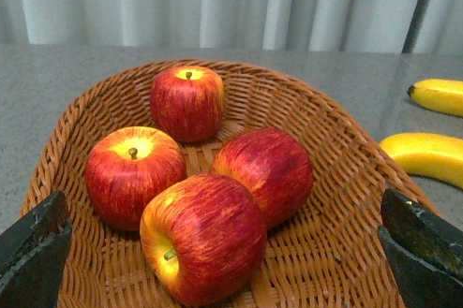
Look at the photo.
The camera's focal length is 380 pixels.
Euclidean distance, fingertips → the brown wicker basket at pixel (63,139)? Use cm. Return JSON. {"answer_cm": 20.2}
